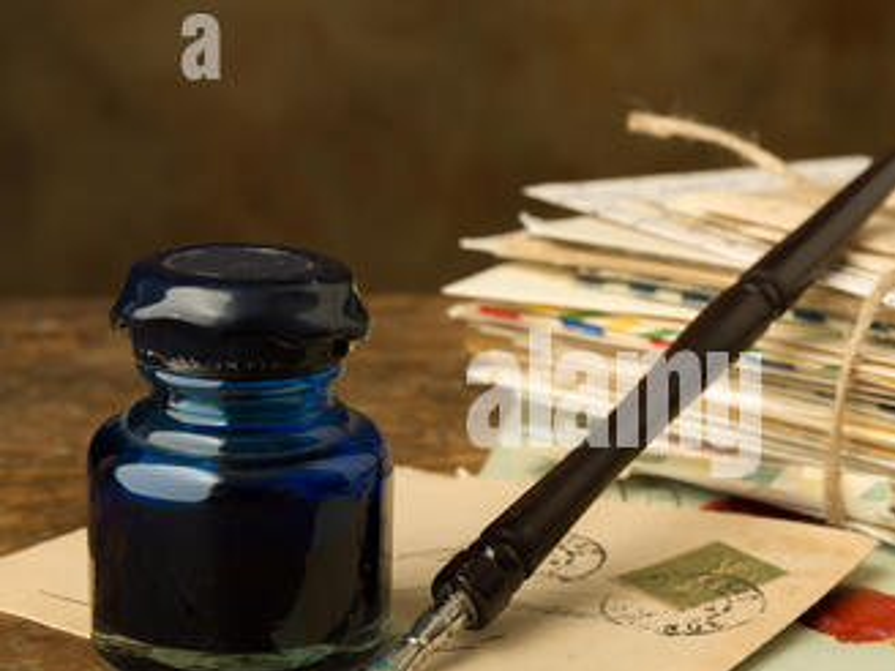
What's the distance to the blue glass ink bottle from the camera position? (Unit: cm) A rough figure will do. -> 39 cm
Looking at this photo, what's the depth of the green postage stamp located at (699, 574)? (Unit: cm) A rough figure will do. -> 46 cm
What distance is the black bottle lid from the camera at? (Unit: cm) A rough figure will do. -> 39 cm
Camera distance of the dark pen barrel? (Unit: cm) A rough figure will do. -> 47 cm
